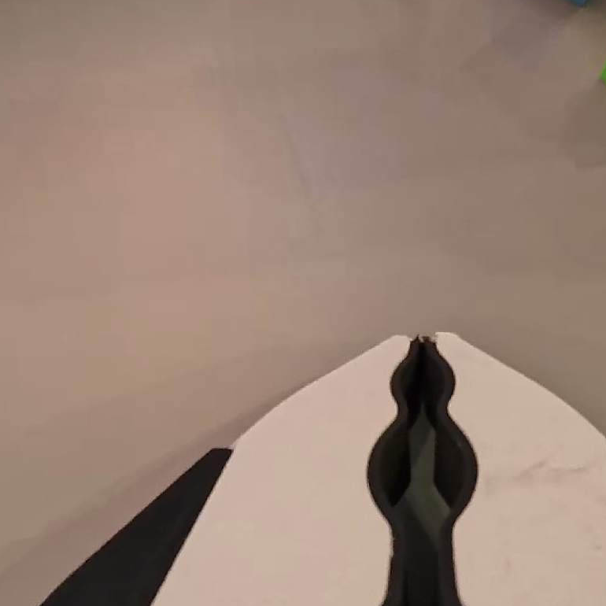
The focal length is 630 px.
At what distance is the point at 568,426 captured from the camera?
9.1cm

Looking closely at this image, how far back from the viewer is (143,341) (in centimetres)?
15.6

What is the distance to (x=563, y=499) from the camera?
0.253 ft

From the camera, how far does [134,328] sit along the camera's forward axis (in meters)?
0.157

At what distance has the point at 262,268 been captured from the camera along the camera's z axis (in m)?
0.155

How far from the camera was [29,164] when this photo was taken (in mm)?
172

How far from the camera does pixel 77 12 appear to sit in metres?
0.180

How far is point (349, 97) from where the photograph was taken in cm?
16.2
